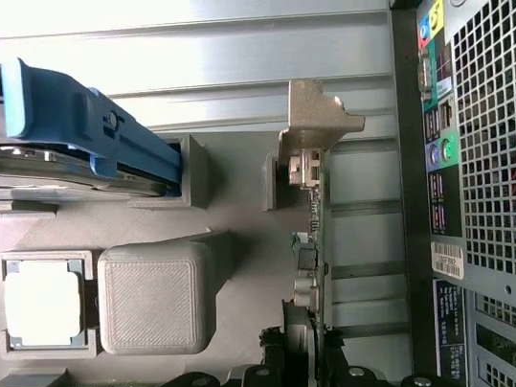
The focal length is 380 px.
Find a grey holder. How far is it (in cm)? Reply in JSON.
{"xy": [159, 287], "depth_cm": 9.6}
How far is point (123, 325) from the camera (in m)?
0.097
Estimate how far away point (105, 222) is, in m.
0.235
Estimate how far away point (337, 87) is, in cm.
23.7
